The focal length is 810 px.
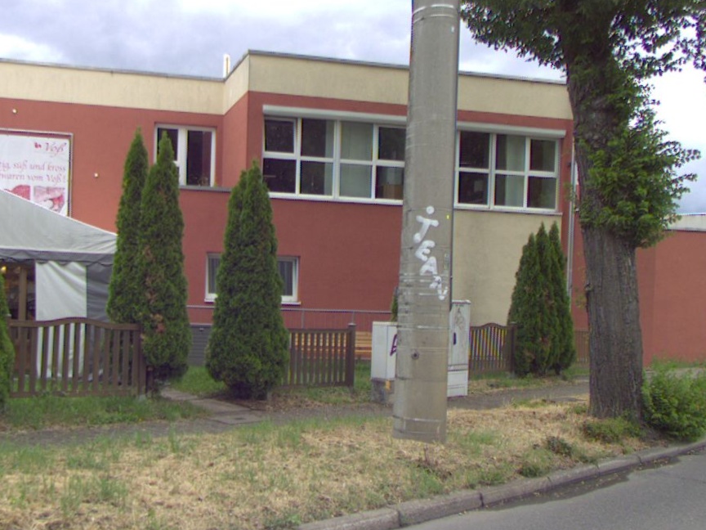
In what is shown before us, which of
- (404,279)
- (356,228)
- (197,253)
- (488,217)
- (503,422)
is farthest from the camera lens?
(488,217)

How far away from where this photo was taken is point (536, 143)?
2234 cm

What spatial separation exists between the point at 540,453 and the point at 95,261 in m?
6.98

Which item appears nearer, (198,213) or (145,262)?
(145,262)

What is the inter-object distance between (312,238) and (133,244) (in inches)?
352

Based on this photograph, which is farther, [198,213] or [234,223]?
[198,213]

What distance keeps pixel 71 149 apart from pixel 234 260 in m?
9.97

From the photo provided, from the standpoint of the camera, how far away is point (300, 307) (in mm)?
17870

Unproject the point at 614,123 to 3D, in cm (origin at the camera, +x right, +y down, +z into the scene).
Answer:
(316, -167, 1091)

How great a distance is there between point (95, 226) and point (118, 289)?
202 centimetres

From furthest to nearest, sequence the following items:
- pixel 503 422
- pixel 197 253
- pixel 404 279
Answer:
pixel 197 253, pixel 503 422, pixel 404 279

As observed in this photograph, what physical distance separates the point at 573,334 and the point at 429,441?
11075 mm

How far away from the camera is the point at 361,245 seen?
19.7 metres

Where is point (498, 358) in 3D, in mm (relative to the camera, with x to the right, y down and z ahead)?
(3358, 2162, 20068)

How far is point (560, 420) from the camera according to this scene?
407 inches

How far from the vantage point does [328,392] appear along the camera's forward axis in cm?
1264

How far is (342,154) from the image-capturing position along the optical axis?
19868 millimetres

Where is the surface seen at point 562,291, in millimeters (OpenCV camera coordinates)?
(4359, 580, 18332)

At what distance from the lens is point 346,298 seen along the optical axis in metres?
19.5

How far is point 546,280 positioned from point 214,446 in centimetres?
1179

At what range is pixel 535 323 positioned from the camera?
17524 millimetres

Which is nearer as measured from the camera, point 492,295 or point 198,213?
point 198,213

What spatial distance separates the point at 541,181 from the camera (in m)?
22.5
